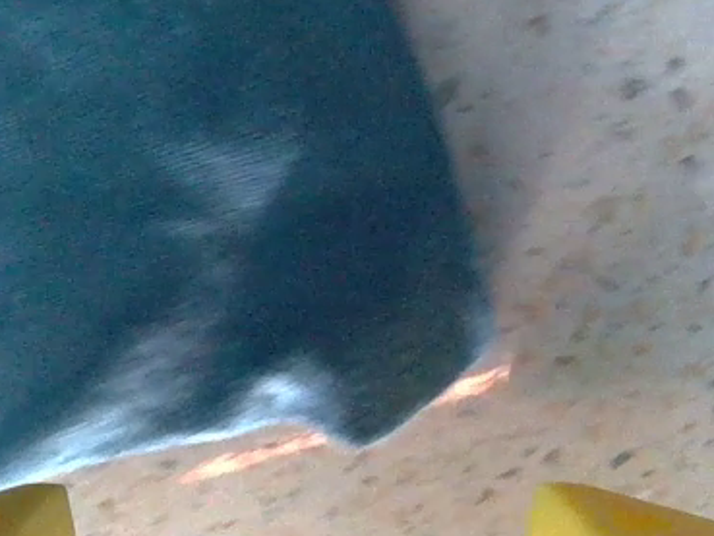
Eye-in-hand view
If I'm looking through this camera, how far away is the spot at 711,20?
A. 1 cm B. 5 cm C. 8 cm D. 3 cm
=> C
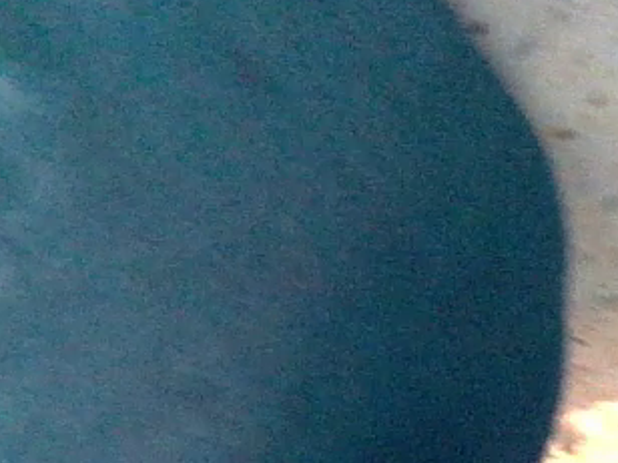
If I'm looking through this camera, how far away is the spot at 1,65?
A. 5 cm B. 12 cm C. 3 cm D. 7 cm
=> B
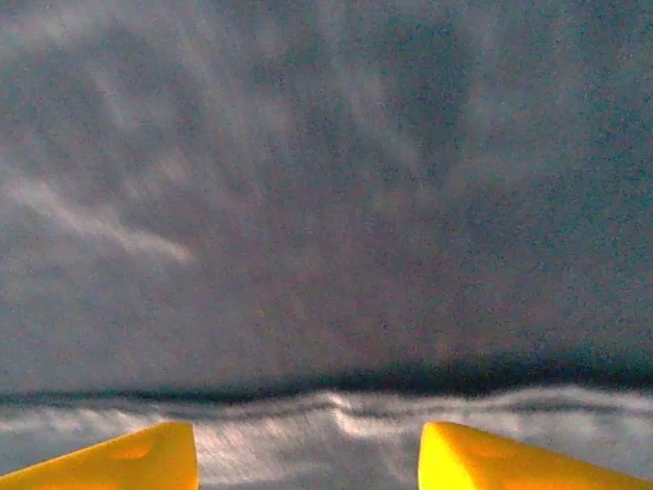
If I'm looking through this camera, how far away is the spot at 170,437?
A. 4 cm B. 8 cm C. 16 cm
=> B
